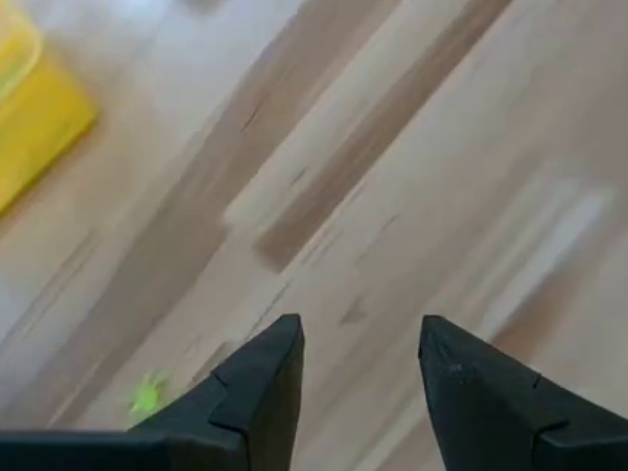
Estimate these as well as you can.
Question: In order to align with the yellow basket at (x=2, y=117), should the arm translate left or right? Answer in a sentence.
Answer: Aligning the TCP with the yellow basket requires a shift to the left.

Question: How far ahead, along the approach direction, is the yellow basket from the gripper fingers? Measure in millimeters. No need to be exact. Answer in a sentence.
Answer: For the fingertips to be even with the yellow basket, the arm must advance 135 mm.

Question: Please tell me if, in the camera image, the end effector must shift up or down to be aimed at the yellow basket. Answer in a sentence.
Answer: In my own camera frame, to point at the yellow basket I have to go up.

